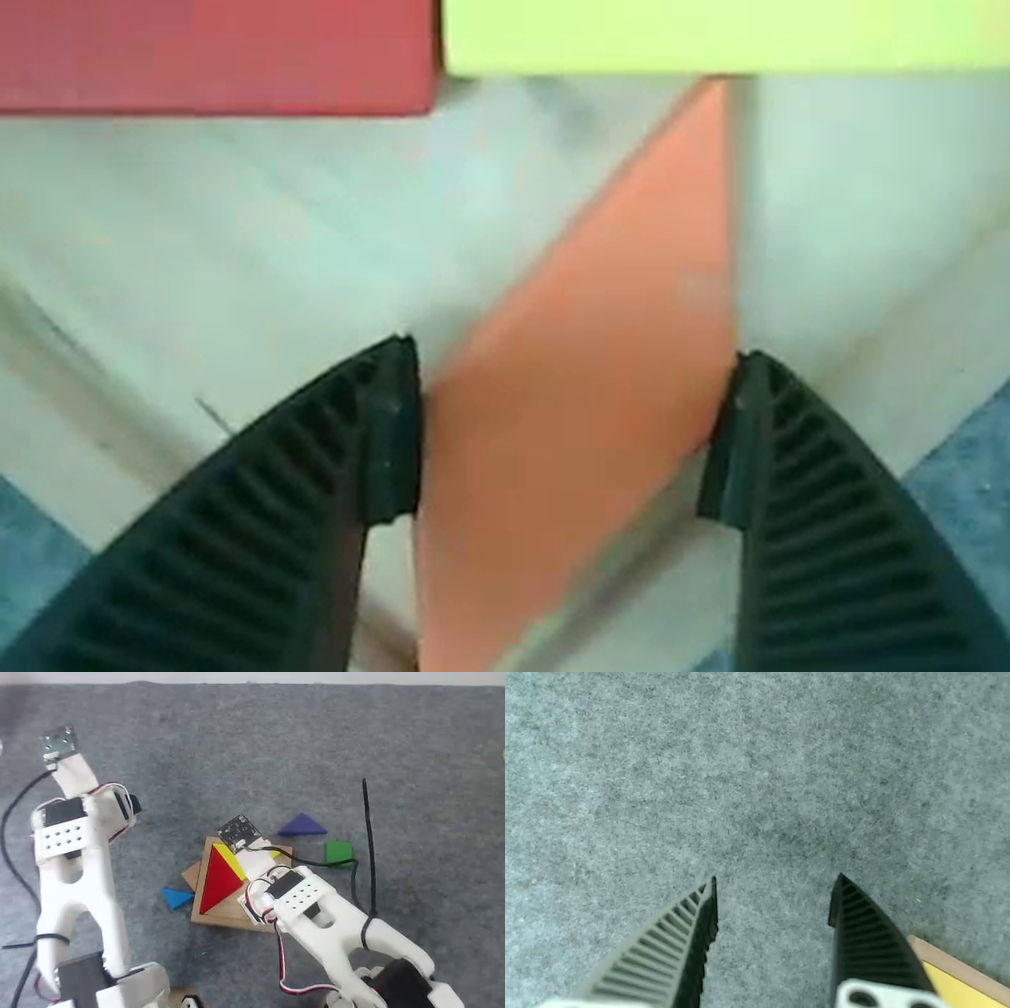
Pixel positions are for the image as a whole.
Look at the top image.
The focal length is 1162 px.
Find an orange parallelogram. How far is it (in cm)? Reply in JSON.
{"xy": [575, 358], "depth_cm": 13.1}
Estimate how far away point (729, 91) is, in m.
0.130
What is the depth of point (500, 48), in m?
0.124
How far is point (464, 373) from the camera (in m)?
0.131
